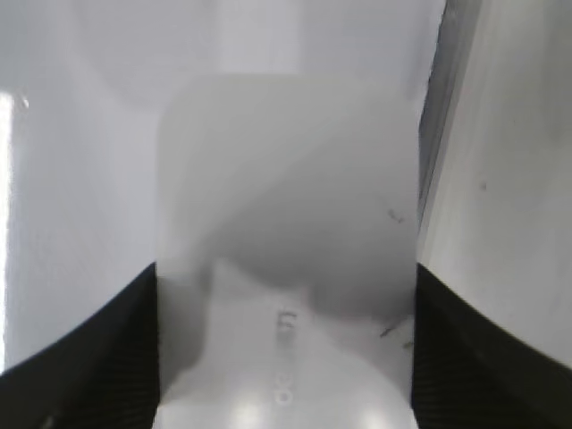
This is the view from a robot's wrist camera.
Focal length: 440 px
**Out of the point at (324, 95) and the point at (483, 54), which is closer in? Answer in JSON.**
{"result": "point at (324, 95)"}

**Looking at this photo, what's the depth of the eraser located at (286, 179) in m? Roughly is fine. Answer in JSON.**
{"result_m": 0.10}

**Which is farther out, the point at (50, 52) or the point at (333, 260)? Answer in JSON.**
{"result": "point at (50, 52)"}

